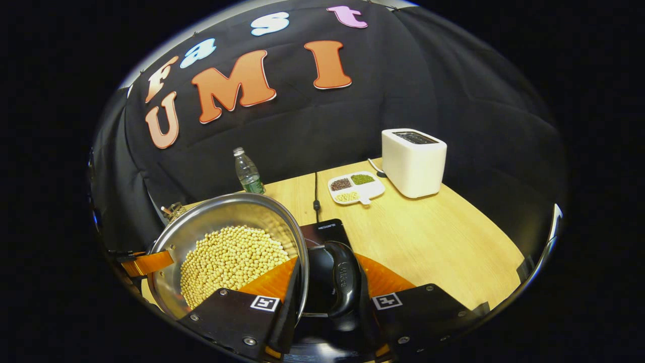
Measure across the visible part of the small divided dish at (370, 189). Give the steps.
Physical size ≈ 17.2 cm
Edge pixels: (328, 188), (384, 188)
Apparent size = 384 - 328 = 56 px
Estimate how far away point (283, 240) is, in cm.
20.2
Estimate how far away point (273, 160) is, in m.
0.67
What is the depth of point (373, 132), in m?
0.68
